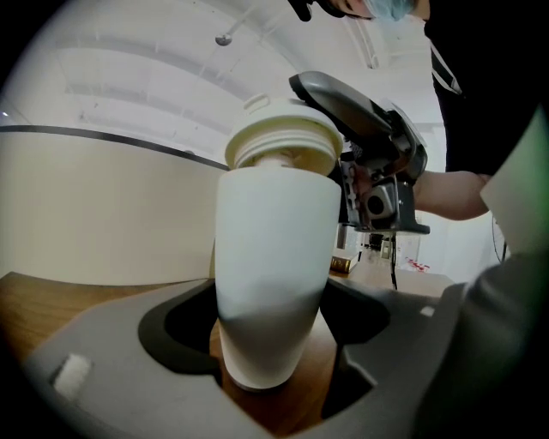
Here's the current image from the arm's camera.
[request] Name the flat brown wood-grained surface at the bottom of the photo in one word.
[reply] Table
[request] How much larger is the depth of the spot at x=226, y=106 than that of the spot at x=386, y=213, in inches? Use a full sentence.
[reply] The front-to-back separation from the spot at x=386, y=213 back to the spot at x=226, y=106 is 97.5in.
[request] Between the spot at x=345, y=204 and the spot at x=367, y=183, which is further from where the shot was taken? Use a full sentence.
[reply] Depth comparison of the spot at x=367, y=183 and the spot at x=345, y=204: the farther is the spot at x=345, y=204.
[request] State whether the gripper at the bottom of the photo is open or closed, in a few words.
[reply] Closed around a white object
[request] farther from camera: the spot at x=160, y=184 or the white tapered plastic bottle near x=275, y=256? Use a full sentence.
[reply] Of the pair the spot at x=160, y=184 and the white tapered plastic bottle near x=275, y=256, the one farther out is the spot at x=160, y=184.
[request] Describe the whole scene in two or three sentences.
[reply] A white tapered container stands between the gripper's jaws above a brown wooden surface, with a second gripper-like device holding a pale lid or cap at its top. A person in dark clothing and a face mask is at the upper right. The room behind has a white ceiling and a pale partition on the left.
